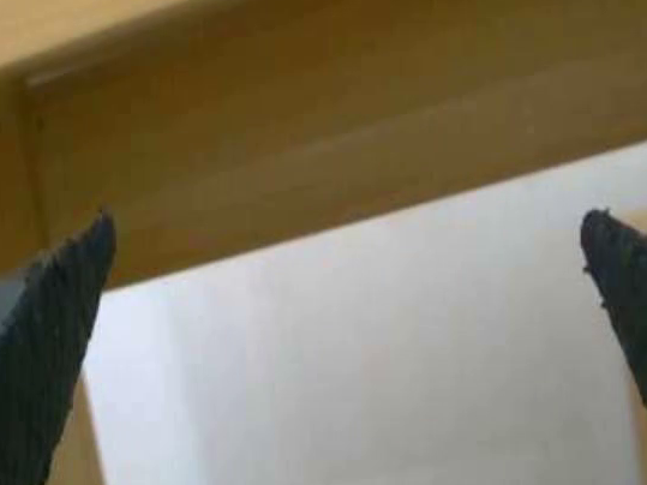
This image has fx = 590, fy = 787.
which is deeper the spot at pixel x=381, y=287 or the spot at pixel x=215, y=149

It would be the spot at pixel x=381, y=287.

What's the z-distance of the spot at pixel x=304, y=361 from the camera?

Maybe 908 millimeters.

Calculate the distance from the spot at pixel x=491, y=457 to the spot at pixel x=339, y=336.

Looks like 269 millimeters.

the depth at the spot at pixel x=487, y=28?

Looks like 558 millimeters.

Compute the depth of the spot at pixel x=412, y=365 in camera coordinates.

Close to 890 millimeters.

